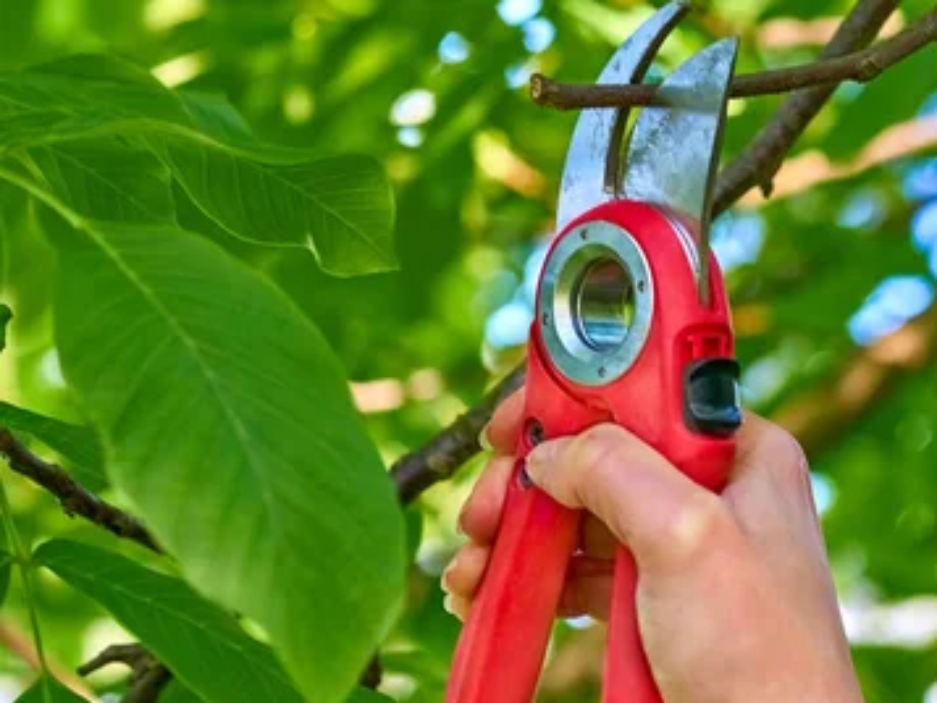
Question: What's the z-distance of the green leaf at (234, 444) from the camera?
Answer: 62.0 cm

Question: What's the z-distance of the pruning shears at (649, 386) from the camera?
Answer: 79.0 cm

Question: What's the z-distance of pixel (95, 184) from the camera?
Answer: 78.1 cm

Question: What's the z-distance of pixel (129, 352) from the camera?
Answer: 62.8 cm

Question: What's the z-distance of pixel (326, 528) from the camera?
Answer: 62.0 cm

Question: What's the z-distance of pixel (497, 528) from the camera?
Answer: 83.5 cm

